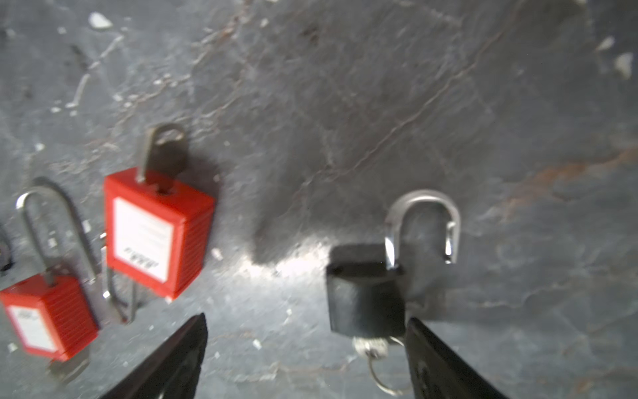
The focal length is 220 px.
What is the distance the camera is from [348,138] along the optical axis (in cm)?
8.5

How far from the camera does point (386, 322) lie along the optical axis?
0.09m

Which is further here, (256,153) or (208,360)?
(208,360)

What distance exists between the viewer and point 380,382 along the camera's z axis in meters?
0.12

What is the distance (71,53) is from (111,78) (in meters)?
0.02

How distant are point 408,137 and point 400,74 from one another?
2.0cm

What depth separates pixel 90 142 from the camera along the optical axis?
0.11 meters

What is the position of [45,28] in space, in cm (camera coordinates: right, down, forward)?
(-11.5, -7.1, 9.9)

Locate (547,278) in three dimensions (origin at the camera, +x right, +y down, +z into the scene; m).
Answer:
(0.091, 0.028, 0.085)

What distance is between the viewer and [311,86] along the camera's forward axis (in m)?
0.08

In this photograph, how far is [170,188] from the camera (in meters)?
0.10

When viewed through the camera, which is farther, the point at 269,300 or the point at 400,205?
the point at 269,300

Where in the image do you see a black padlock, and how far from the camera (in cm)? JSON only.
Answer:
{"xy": [366, 293], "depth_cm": 9.0}

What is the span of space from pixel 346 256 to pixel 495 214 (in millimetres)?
58

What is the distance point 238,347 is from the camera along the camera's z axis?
134 mm

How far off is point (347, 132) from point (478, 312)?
0.294 ft

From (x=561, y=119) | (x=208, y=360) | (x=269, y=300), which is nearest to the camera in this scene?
(x=561, y=119)

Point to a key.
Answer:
[367,345]

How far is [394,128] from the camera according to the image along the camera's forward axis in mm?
81
